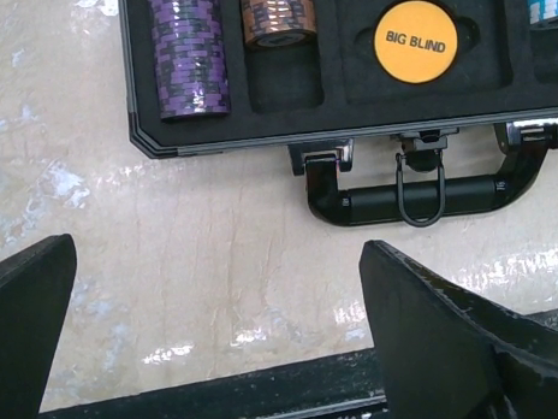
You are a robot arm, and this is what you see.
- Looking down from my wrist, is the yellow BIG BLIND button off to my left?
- no
